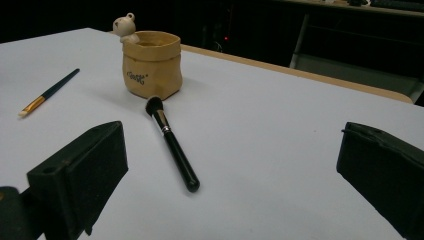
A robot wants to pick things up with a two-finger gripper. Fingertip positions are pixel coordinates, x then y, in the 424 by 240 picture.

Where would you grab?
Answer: [[152, 143], [183, 135]]

